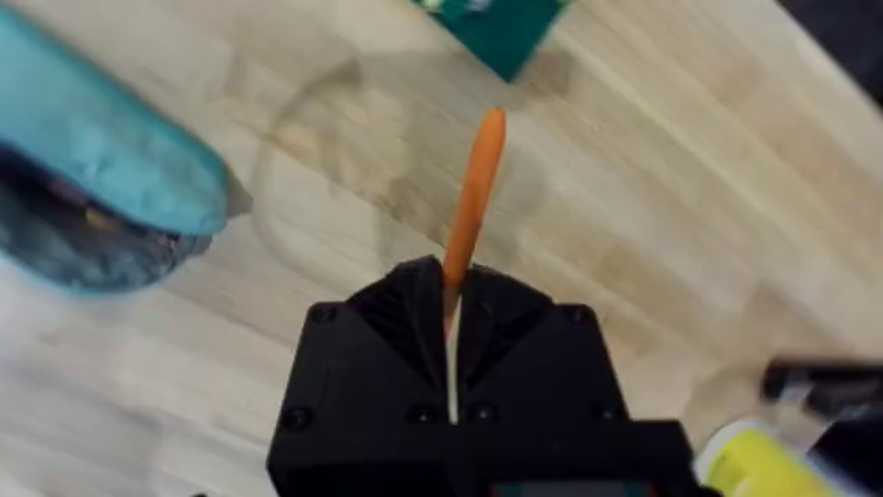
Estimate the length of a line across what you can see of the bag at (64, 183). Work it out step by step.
Physical size ≈ 12.1 cm
Edge pixels: (13, 258), (129, 91)
Size in pixels = √((129 - 13)² + (258 - 91)²) = 203 px
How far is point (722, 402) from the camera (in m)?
0.525
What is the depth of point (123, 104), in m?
0.306
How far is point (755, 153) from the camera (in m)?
0.450
